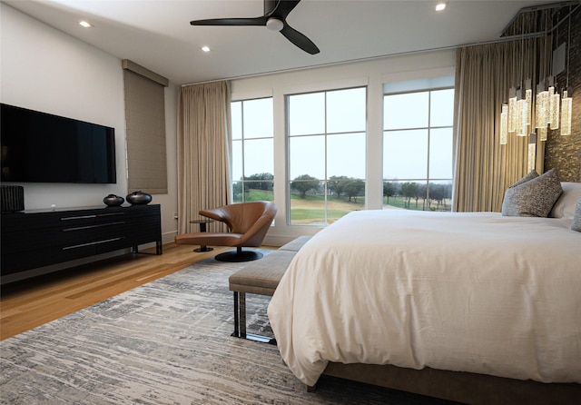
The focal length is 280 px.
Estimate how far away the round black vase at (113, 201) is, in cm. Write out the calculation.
Edge pixels: (102, 200), (124, 200)
Real size ≈ 28.9 cm
Apparent size = 124 - 102 = 22 px
Depth = focal length · real size / apparent size = 280 · 28.9 / 22 = 367.8 cm
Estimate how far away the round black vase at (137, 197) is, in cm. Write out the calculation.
Edge pixels: (125, 198), (152, 198)
Real size ≈ 38.2 cm
Apparent size = 152 - 125 = 27 px
Depth = focal length · real size / apparent size = 280 · 38.2 / 27 = 396.1 cm
